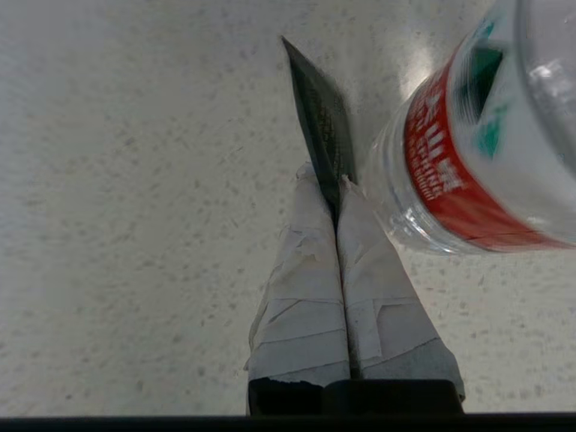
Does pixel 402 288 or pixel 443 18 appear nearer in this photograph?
pixel 402 288

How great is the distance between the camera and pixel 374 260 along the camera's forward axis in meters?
0.092

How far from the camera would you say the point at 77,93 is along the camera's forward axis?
0.590 ft

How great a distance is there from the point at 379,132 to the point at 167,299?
0.124m

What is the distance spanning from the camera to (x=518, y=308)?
0.173 meters

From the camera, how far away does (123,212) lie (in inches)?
6.95

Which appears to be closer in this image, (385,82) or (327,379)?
(327,379)

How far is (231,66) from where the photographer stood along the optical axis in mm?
183

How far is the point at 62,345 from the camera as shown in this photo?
172 mm

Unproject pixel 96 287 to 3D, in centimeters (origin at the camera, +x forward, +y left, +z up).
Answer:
(17.4, 8.6, -3.2)

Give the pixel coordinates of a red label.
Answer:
(443, 165)

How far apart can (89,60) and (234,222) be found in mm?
102

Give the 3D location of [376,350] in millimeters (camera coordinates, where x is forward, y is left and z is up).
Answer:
(75, -17, -27)

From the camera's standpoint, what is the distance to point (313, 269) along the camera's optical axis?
0.294ft

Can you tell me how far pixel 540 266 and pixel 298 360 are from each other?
6.03 inches

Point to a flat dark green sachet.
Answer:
(321, 114)

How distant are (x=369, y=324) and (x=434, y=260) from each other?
4.21 inches

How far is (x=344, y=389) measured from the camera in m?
0.065
